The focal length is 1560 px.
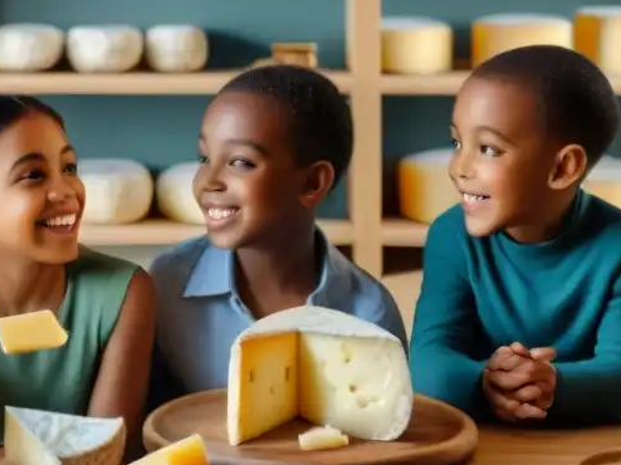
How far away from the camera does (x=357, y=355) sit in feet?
4.60

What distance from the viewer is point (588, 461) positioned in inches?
52.8

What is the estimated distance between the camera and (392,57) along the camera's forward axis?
3591 mm

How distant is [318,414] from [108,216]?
2186 mm

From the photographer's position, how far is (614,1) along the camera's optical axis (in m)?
3.88

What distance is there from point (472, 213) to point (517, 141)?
9 centimetres

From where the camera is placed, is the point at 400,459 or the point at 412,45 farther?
the point at 412,45

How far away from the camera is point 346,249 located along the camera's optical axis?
3.76m

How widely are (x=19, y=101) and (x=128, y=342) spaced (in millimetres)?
272

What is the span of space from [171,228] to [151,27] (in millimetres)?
564

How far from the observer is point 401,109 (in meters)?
3.90

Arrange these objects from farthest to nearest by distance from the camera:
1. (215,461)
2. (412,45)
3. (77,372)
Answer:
(412,45) → (77,372) → (215,461)

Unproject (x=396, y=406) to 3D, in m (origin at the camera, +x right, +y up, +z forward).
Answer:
(0.08, -0.15, 1.38)

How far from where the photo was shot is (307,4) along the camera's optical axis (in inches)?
152

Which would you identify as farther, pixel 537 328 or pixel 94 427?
pixel 537 328

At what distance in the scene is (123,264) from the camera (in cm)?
160

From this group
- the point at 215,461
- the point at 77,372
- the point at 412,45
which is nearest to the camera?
the point at 215,461

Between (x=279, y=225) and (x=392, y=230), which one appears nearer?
(x=279, y=225)

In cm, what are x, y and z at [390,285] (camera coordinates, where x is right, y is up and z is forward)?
(18, -12, 355)

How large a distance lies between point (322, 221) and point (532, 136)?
213 cm

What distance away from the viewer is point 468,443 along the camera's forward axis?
4.50 feet

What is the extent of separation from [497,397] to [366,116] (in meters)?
2.09

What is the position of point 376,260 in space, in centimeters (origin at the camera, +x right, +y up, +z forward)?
(15, -7, 362)
